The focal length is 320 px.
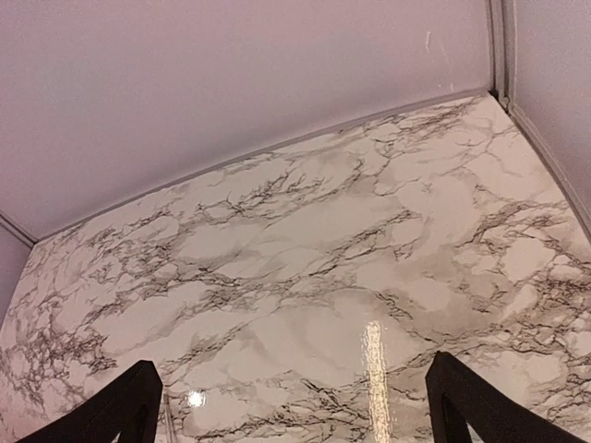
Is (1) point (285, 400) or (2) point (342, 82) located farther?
(2) point (342, 82)

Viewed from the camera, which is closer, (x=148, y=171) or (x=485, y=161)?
(x=485, y=161)

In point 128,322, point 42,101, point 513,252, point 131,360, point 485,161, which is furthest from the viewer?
point 42,101

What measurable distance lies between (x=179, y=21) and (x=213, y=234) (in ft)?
0.975

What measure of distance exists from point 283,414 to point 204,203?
0.324 m

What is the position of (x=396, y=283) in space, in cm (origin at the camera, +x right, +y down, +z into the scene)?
(10.0, 6.0, 28.0)

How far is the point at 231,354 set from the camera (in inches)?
11.85

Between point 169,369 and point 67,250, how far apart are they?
17.98 inches

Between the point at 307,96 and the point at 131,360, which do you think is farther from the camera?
the point at 307,96

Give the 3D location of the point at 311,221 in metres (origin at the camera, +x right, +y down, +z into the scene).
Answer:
(0.027, 0.003, 0.367)

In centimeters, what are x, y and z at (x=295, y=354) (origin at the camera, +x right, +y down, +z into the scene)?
(0.7, 12.5, 27.7)

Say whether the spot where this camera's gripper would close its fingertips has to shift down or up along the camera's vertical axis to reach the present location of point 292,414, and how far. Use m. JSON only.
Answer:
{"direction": "down", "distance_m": 0.119}

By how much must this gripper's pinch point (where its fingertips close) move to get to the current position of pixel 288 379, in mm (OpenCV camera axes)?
(-2, 94, 170)

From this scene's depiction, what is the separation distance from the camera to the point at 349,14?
34.9 centimetres

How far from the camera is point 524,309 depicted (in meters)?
0.213

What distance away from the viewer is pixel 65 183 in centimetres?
58.1

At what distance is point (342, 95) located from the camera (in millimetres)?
443

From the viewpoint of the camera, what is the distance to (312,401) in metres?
0.243

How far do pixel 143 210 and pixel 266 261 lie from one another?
0.301m

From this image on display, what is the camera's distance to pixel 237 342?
1.007ft

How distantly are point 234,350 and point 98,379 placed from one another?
0.732ft

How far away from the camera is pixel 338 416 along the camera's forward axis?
227mm

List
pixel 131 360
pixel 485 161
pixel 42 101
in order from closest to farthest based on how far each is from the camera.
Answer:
1. pixel 485 161
2. pixel 131 360
3. pixel 42 101

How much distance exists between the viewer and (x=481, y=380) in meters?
0.071

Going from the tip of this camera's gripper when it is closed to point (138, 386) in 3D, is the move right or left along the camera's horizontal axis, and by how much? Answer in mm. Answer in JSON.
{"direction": "left", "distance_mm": 47}

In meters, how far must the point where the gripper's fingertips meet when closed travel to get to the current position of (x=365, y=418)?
0.176

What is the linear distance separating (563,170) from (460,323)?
239 mm
